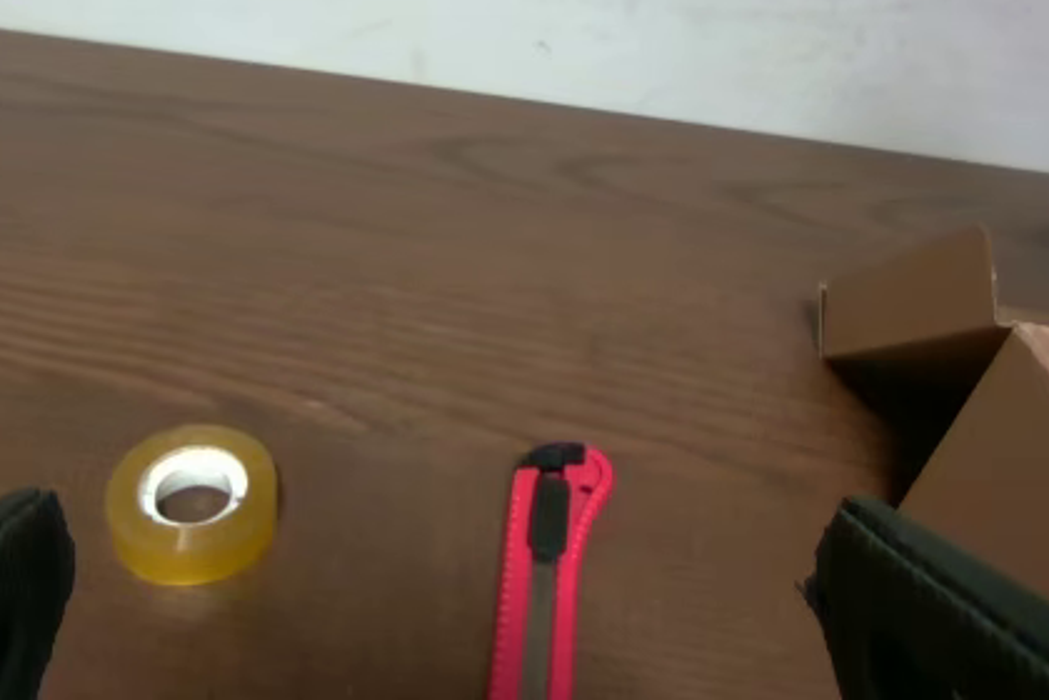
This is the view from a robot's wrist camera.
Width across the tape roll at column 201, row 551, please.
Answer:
5.5 cm
